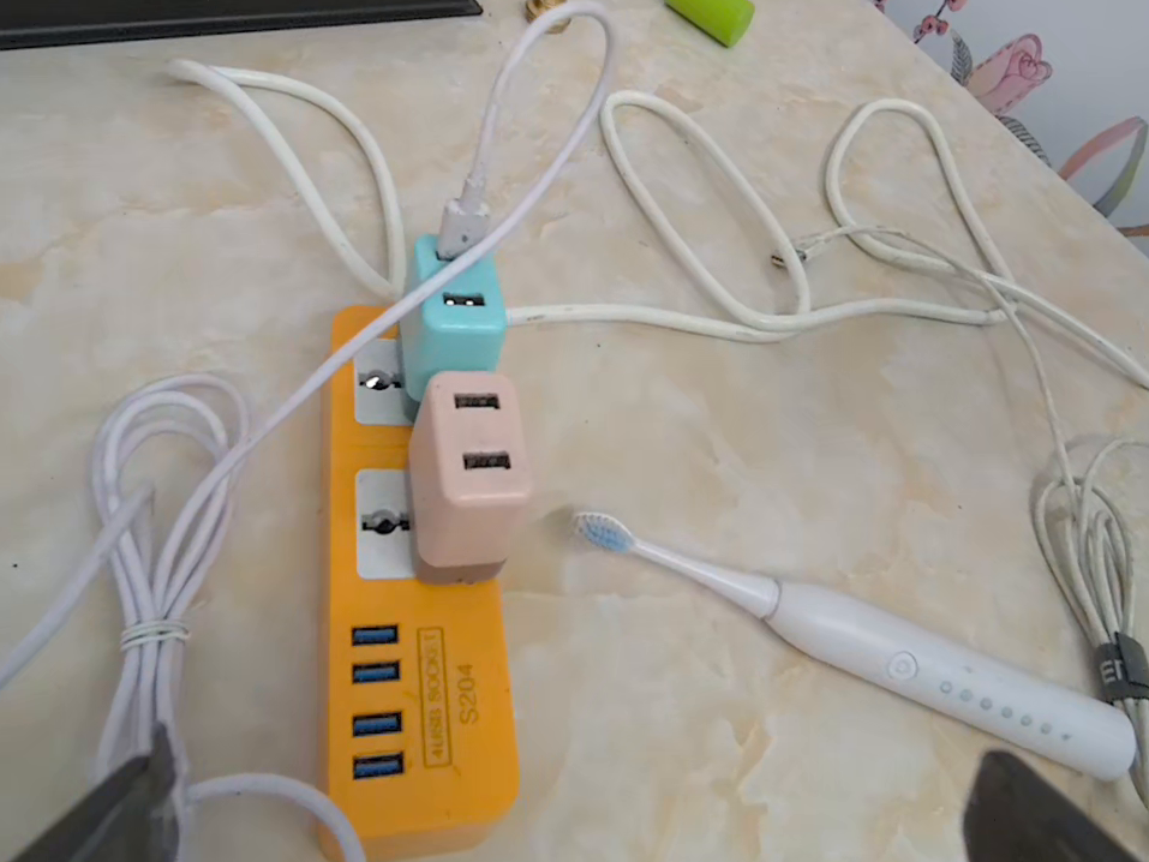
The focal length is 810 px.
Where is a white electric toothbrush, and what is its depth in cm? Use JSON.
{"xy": [935, 671], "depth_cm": 27.9}
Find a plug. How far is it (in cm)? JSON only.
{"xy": [471, 466], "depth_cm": 21.5}
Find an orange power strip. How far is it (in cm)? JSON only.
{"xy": [423, 776], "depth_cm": 20.2}
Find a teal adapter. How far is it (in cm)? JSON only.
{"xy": [455, 330], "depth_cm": 23.3}
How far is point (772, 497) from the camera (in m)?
0.329
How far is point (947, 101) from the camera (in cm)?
61.0
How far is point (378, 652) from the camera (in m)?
0.217
